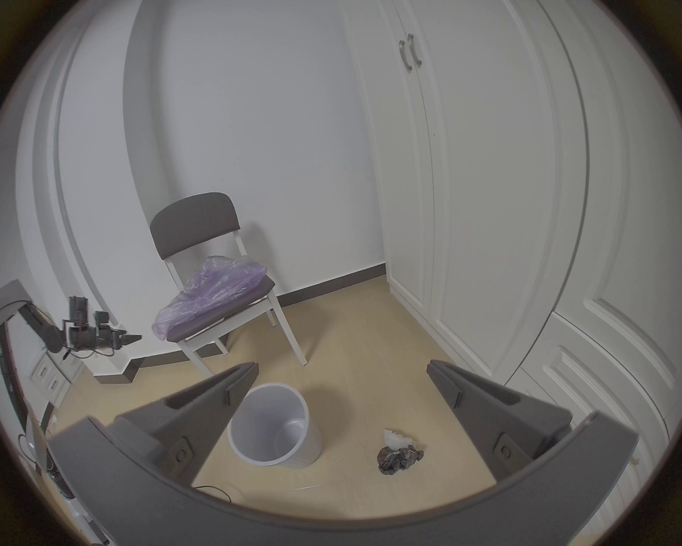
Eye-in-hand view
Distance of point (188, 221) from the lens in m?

0.631 m

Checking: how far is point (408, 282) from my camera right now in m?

0.832 m

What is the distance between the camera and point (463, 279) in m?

0.485 m

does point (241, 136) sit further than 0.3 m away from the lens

yes

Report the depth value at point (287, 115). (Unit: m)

0.750 m

